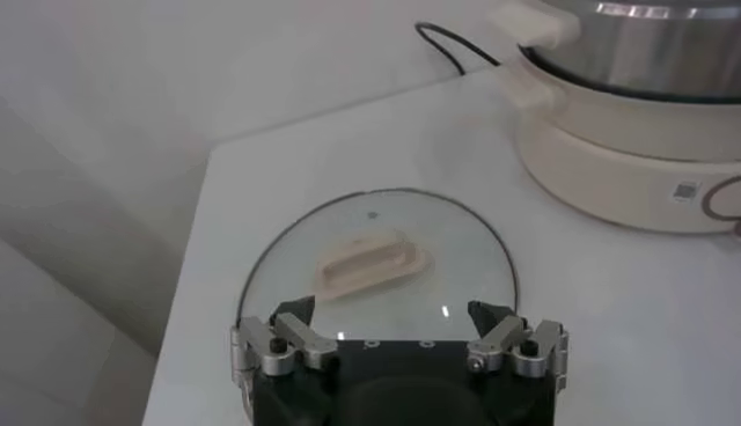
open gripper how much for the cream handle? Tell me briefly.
Close to 45 millimeters.
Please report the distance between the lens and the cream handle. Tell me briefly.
Somewhere near 360 millimeters.
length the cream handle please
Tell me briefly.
Around 101 millimeters long.
